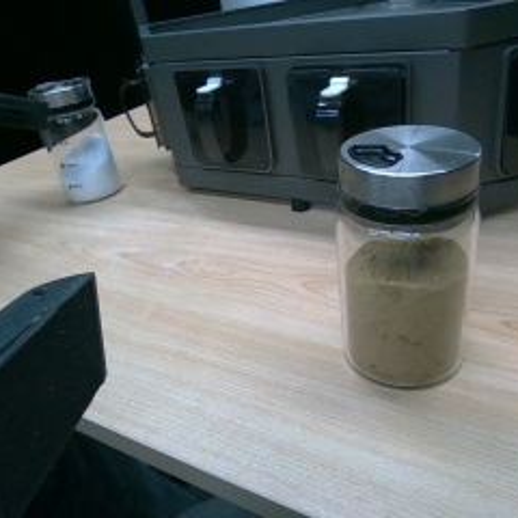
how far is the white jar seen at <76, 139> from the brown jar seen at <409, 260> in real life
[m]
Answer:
0.356 m
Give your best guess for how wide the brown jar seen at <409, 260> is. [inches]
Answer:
2.1 in
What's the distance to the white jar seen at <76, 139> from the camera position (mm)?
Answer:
424 mm
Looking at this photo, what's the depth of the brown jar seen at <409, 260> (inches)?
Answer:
7.0 in
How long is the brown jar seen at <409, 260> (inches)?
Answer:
4.4 in
